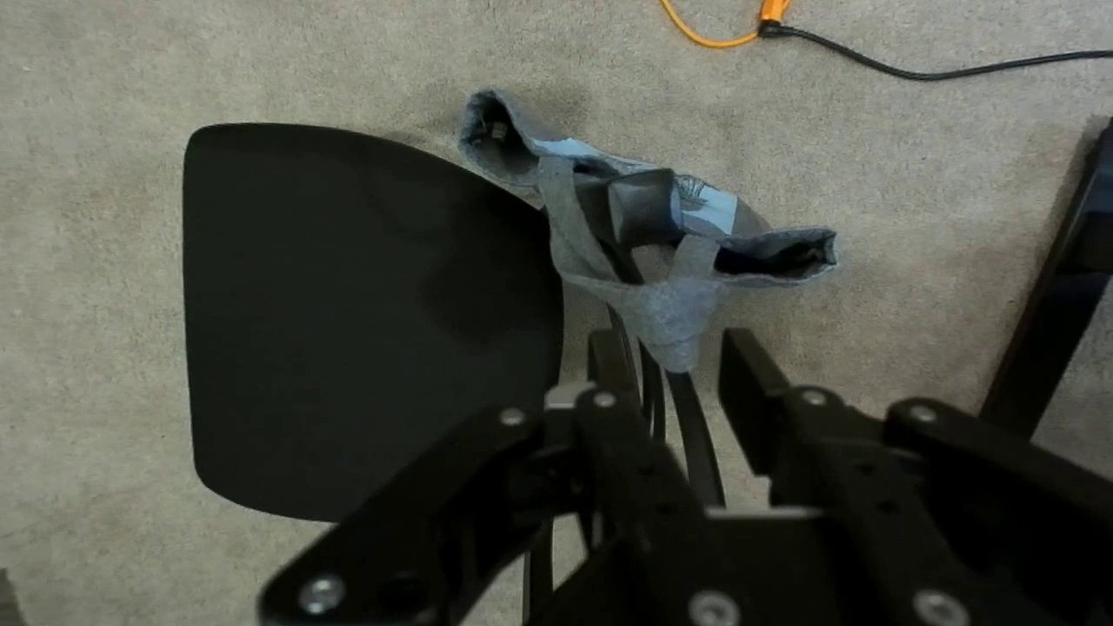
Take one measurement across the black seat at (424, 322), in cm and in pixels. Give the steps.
Real span ≈ 42.2 cm
Edge pixels: (186, 322), (562, 322)
Span in the image = 562 - 186 = 376 px
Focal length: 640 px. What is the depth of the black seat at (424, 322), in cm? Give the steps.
Distance = focal length × real span / span in the image = 640 × 42.2 / 376 = 71.8 cm
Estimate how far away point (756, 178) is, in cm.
104.9
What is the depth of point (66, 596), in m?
1.462
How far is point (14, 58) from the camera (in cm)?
118.5
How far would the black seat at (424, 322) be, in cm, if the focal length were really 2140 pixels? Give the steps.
Distance = focal length × real span / span in the image = 2140 × 42.2 / 376 = 240.2 cm
